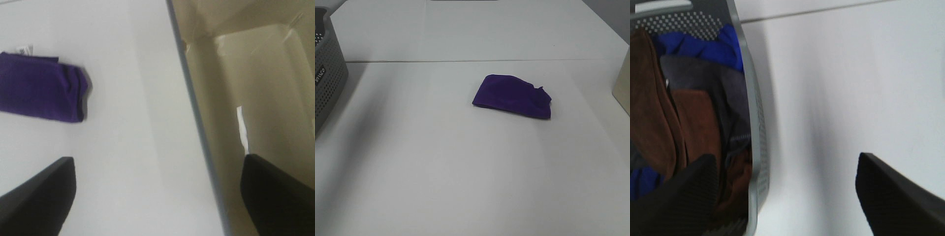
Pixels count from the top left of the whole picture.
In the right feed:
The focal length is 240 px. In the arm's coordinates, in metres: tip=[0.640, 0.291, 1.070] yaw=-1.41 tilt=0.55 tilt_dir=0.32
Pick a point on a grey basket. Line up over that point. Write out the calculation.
Grey basket: pixel (752, 123)
Where the gripper would land: (800, 157)
Error right in the image ≈ -0.058 m
Error up in the image ≈ 0.045 m
Image right, in the arm's axes = (cos(yaw), sin(yaw)) = (cos(-1.41), sin(-1.41)) = (0.160, -0.987)
Image up, in the arm's axes = (-sin(yaw), cos(yaw)) = (0.987, 0.160)
Move = error right · image right + error up · image up = -0.058 · (0.160, -0.987) + 0.045 · (0.987, 0.160) = (0.035, 0.064) m
Goal = tip + move = (0.640, 0.291) + (0.035, 0.064) = (0.675, 0.355) m
Length of the move = √(0.035² + 0.064²) = 0.073 m
Lined up before the move (within 0.02 m)? 0.073 ≥ 0.02, so no
